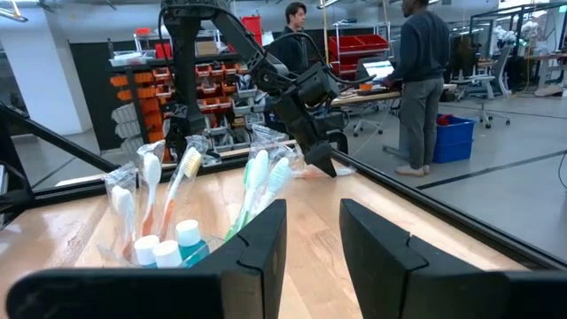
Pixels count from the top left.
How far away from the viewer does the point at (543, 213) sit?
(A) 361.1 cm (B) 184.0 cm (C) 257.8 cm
B
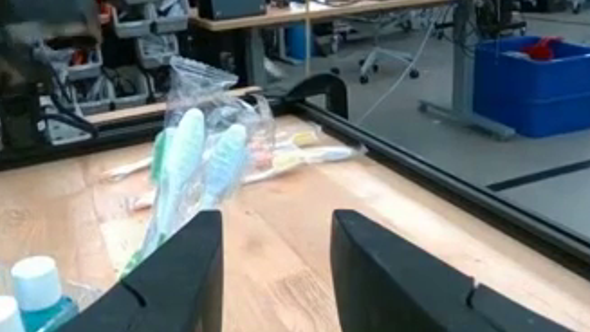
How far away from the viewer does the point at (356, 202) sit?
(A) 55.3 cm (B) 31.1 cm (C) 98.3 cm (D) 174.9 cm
A
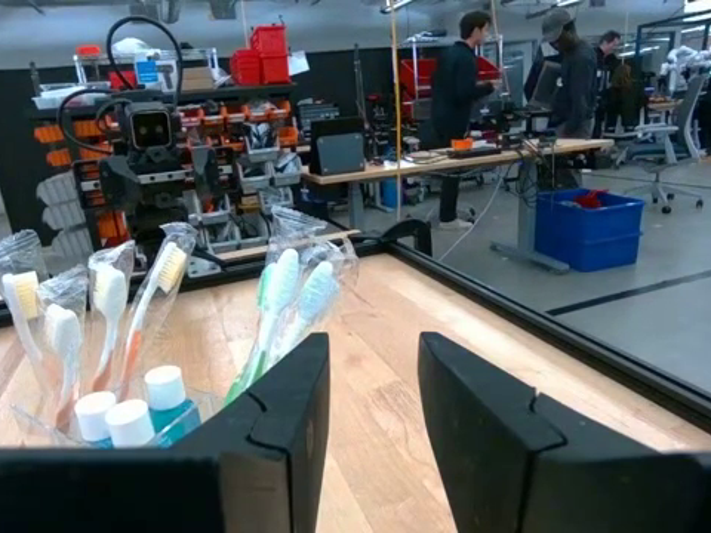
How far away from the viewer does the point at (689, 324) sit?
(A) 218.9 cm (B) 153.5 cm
A
